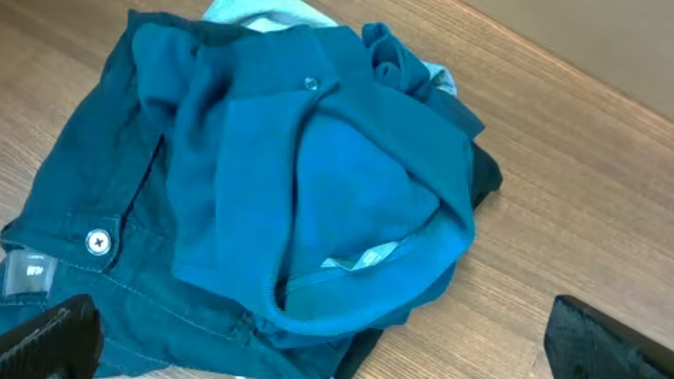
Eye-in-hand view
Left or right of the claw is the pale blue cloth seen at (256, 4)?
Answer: Left
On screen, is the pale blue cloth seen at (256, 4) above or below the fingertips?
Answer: Above
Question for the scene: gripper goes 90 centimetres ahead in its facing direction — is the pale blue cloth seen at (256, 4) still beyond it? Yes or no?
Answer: No
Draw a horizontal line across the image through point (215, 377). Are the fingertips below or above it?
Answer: Above
